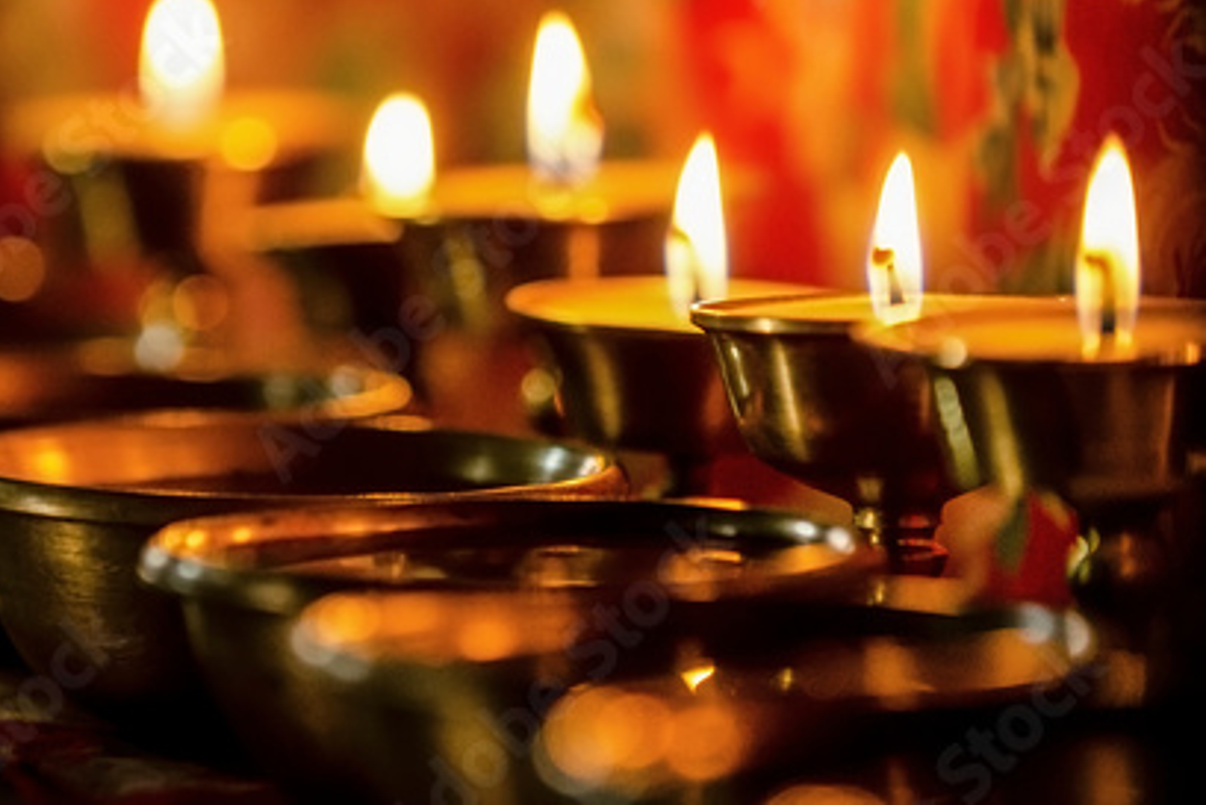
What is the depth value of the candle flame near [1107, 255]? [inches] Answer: 20.5 in
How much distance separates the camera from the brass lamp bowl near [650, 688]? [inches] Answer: 19.9 in
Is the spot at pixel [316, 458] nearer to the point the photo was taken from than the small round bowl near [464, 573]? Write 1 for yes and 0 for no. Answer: 0
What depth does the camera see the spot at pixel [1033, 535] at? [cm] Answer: 64.4 cm
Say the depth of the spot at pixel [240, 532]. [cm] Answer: 54.5 cm
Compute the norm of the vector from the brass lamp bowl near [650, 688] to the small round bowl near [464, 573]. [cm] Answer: 5.7 cm
